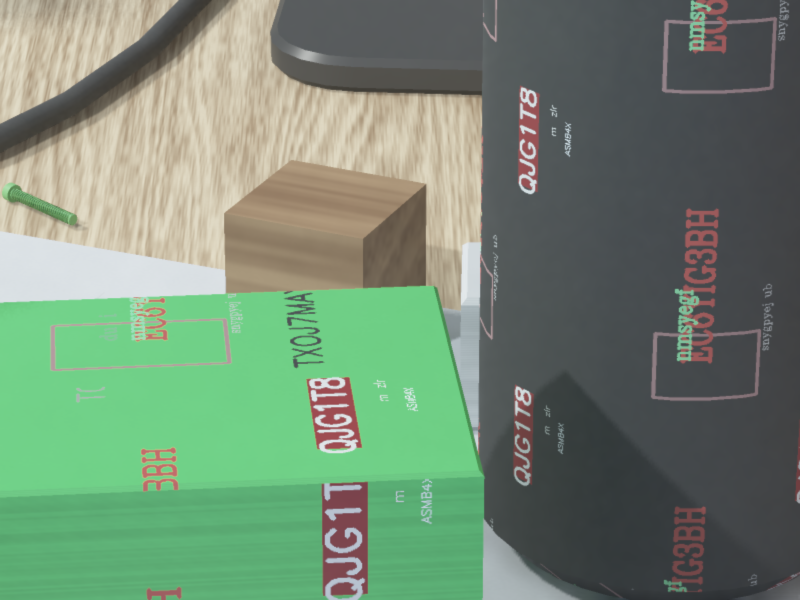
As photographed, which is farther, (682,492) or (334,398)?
(682,492)

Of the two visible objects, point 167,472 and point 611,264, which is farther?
point 611,264

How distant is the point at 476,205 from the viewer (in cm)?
84.7

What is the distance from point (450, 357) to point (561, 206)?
0.058 m

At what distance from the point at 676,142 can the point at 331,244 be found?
14.5 centimetres

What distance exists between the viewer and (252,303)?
0.606 meters

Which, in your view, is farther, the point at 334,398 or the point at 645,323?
the point at 645,323

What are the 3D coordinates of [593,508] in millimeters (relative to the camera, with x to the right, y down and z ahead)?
(38, 40, 654)

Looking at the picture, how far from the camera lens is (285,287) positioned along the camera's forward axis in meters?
0.755

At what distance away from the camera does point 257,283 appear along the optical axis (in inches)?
29.83

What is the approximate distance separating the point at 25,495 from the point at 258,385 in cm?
5.3

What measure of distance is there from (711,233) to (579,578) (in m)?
0.080

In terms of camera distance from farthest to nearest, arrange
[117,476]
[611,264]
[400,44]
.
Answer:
[400,44] > [611,264] > [117,476]

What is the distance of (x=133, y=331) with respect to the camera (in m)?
0.595

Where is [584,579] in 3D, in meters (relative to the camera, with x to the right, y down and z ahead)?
(0.036, 0.055, 0.662)

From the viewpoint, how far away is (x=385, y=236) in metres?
0.753

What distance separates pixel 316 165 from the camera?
2.557 feet

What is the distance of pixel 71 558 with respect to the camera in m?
0.546

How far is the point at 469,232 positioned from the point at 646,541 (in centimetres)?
19.3

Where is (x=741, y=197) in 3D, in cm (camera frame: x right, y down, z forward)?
(6.3, -1.9, 62.3)

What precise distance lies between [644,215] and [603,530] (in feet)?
0.223

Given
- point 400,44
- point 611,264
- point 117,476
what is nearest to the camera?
point 117,476

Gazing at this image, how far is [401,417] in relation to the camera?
56.5 cm
